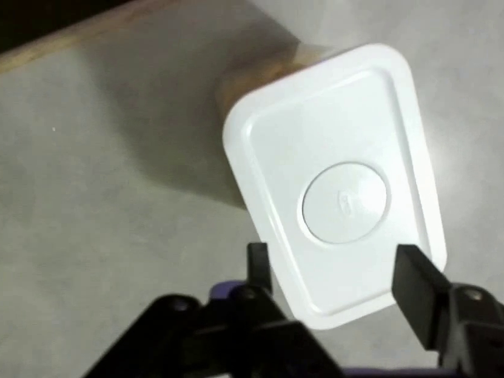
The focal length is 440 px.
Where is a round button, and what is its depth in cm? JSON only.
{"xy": [345, 199], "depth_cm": 25.2}
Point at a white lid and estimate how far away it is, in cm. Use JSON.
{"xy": [324, 137], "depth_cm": 23.5}
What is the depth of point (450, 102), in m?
0.415
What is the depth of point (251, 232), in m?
0.442
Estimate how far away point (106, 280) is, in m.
0.443
